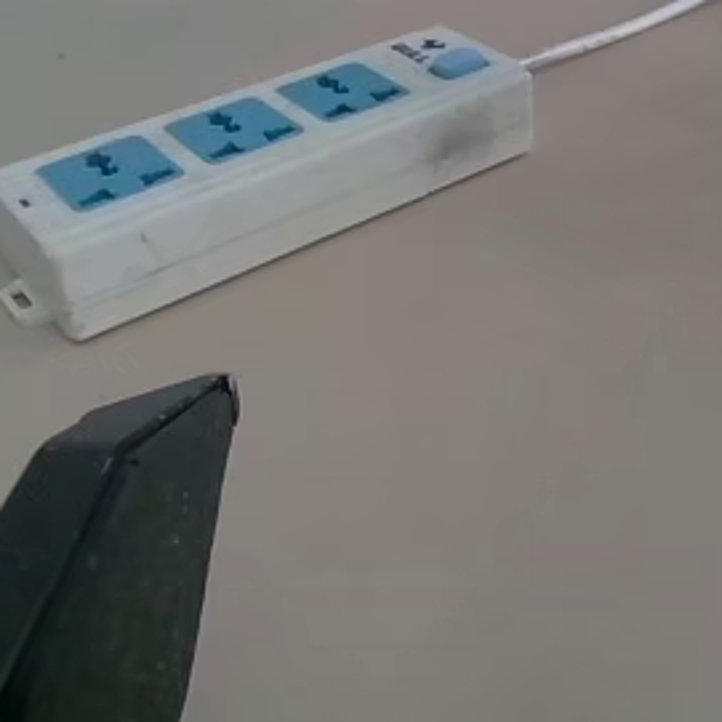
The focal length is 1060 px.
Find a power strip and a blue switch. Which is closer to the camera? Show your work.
Power strip: pixel (123, 222), depth ≈ 29.3 cm
Blue switch: pixel (462, 62), depth ≈ 36.1 cm
Comparison: 29.3 < 36.1
Closer to the camera: power strip
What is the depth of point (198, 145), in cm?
32.3
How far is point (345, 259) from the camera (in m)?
0.33
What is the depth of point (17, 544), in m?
0.07
